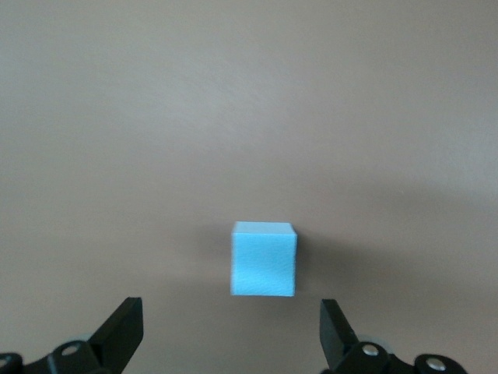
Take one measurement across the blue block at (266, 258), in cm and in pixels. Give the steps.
True size ≈ 5.8 cm
Opposite edges: (232, 258), (295, 259)
Size in pixels = √((295 − 232)² + (259 − 258)²) = 63 px
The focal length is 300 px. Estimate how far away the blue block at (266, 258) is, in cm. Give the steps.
Depth = focal length × true size / size in pixels = 300 × 5.8 / 63 = 27.6 cm
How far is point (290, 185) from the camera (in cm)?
33.4
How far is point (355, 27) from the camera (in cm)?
31.7
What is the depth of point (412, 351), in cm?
34.8
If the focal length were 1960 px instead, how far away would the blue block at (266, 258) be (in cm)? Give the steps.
Depth = focal length × true size / size in pixels = 1960 × 5.8 / 63 = 180.4 cm
